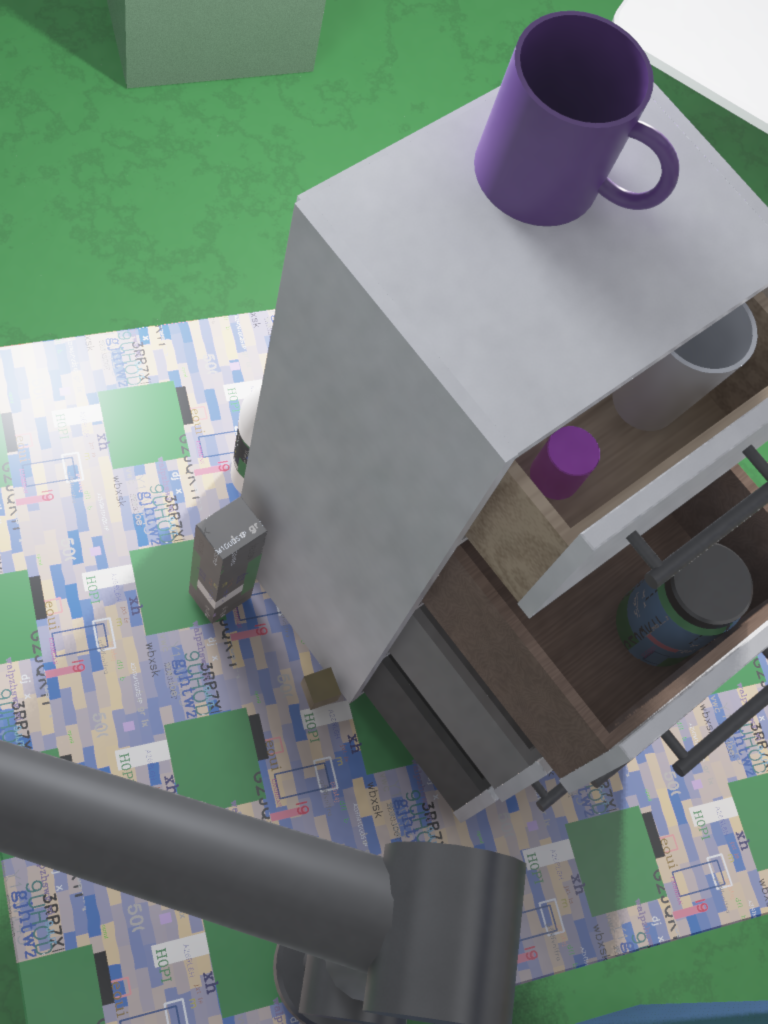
Looking at this photo, what's the depth of the box at x=226, y=559? No need to be exact. Tell me briefly.
About 107 cm from the camera.
Looking at this photo, what's the depth of the block at x=320, y=688? No need to be exact. Tell me briefly.
About 120 cm from the camera.
Looking at this photo, what's the depth of the mug at x=555, y=149? No need to be exact. Tell me briefly.
About 70 cm from the camera.
Looking at this photo, what's the depth of the cylinder at x=565, y=462? No need to be exact. Tell me briefly.
About 82 cm from the camera.
Looking at this photo, what's the depth of pixel x=485, y=395? No need to be exact. Tell me briefly.
About 71 cm from the camera.
Looking at this photo, what's the depth of pixel x=147, y=624? No need to be exact. Tell me briefly.
About 122 cm from the camera.
Range to pixel x=276, y=985? No need to be exact. Answer in a sentence.
I'd say 111 cm.
